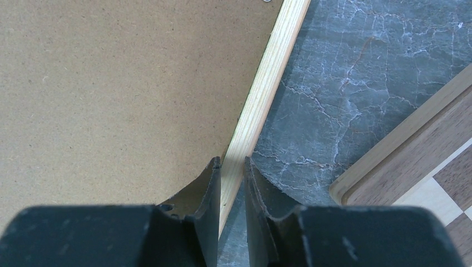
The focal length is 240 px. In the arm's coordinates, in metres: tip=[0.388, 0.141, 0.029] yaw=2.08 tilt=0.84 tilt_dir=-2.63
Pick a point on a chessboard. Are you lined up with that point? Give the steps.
Chessboard: pixel (413, 171)
Spot straight below the gripper: (232, 161)
Offset right in the picture ≈ 0.110 m
Offset up in the picture ≈ -0.005 m
Picture right, in the arm's axes = (cos(yaw), sin(yaw)) = (cos(2.08), sin(2.08)) = (-0.487, 0.873)
Picture up, in the arm's axes = (-sin(yaw), cos(yaw)) = (-0.873, -0.487)
Move = offset right · picture right + offset up · picture up = 0.110 · (-0.487, 0.873) + (-0.005) · (-0.873, -0.487) = (-0.049, 0.098) m
Goal = tip + move = (0.388, 0.141) + (-0.049, 0.098) = (0.339, 0.239) m
Distance to move = √((-0.049)² + 0.098²) = 0.110 m
Lined up (within 0.02 m)? 0.110 ≥ 0.02, so no
